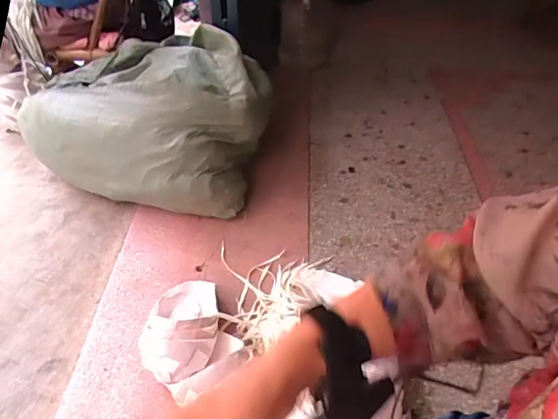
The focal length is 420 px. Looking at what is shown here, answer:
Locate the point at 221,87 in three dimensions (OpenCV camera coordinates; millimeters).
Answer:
(-150, -317, 1104)

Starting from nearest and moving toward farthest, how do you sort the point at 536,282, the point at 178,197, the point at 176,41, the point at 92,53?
the point at 536,282 → the point at 178,197 → the point at 176,41 → the point at 92,53

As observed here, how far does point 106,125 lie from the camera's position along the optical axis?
3.502 ft

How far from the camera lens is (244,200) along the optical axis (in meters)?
1.22

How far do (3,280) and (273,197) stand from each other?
0.77 meters

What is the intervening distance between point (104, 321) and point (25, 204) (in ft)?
1.89

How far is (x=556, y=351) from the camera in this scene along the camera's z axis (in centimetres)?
26.9

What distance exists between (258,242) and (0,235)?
77.2cm

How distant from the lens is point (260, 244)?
1180 millimetres

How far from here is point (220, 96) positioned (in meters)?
1.09

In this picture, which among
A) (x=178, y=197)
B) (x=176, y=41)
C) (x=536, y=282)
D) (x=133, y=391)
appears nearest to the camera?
(x=536, y=282)

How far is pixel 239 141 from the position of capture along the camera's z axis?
3.819 feet

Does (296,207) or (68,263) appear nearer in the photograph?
(68,263)

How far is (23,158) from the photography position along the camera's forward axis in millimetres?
1469

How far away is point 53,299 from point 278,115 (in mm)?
805

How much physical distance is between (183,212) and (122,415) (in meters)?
0.54

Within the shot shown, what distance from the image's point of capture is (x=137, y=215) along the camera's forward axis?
1.25m

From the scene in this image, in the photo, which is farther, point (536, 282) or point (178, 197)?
point (178, 197)

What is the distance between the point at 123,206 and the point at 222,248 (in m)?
0.35

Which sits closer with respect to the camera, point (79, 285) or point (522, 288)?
point (522, 288)

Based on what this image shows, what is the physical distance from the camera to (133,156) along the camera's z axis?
1.11m

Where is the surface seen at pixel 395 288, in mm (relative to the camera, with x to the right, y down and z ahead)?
(86, 58, 311)

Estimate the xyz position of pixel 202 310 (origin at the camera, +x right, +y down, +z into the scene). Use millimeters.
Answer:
(-161, 214, 896)
